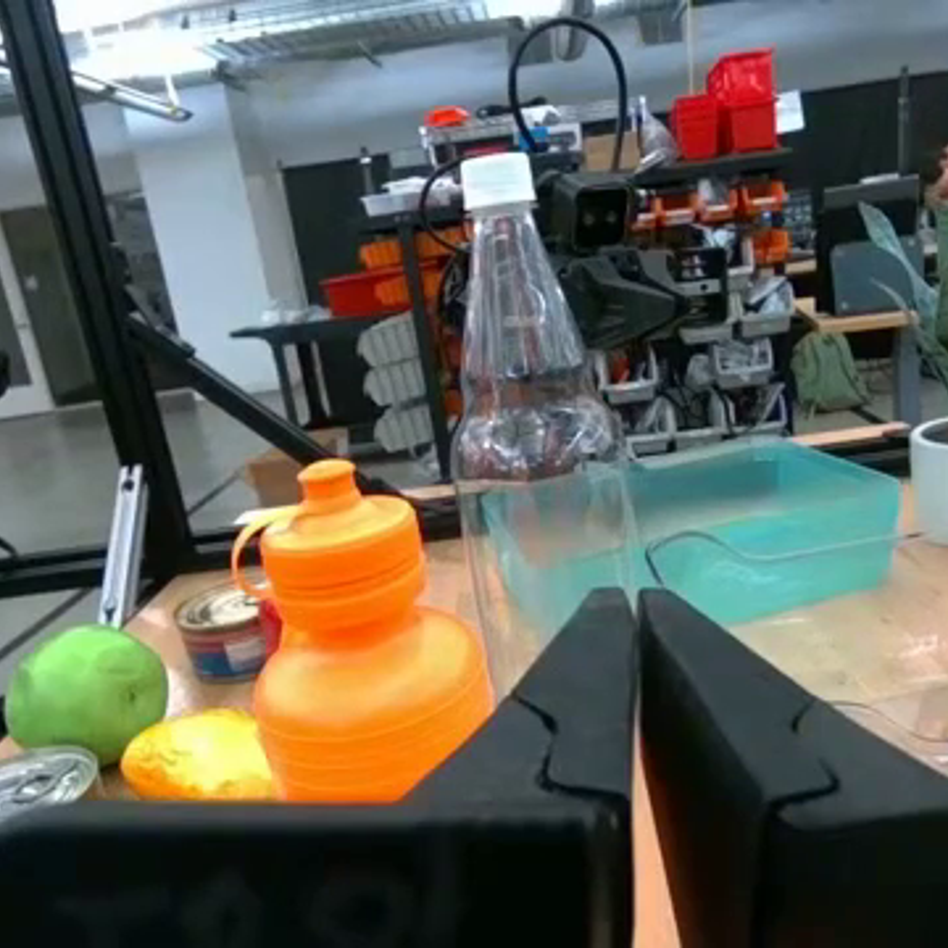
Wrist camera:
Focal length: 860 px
- Report fingertip-to-white cap @ (496, 175) range. (in cm) No need to be exact.
- Around 30 centimetres to the white cap @ (496, 175).
- Is the can @ (46, 778) positioned to the left or right of the gripper in this frame?
- Should be left.
- Would a 14 centimetres advance of the TCP along its approach vector fall short of the can @ (46, 778)? Return a boolean.
- true
